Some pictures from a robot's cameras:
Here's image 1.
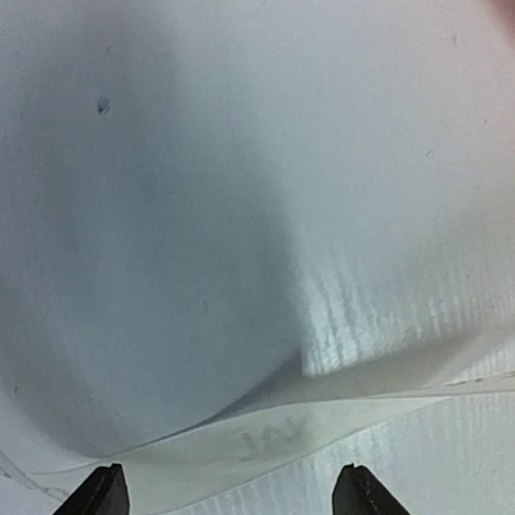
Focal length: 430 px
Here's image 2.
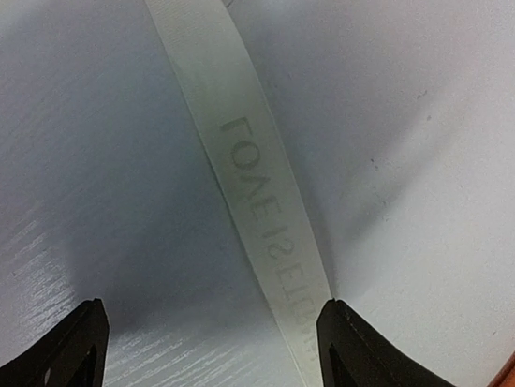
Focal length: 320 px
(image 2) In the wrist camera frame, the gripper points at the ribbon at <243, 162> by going up.
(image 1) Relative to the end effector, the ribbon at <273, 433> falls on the right.
